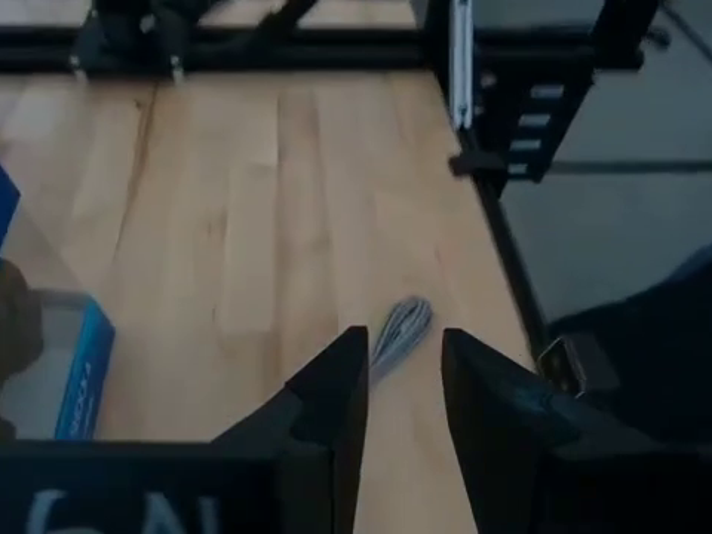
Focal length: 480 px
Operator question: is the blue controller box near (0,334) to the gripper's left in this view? yes
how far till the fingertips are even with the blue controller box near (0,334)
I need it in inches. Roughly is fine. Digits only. 5
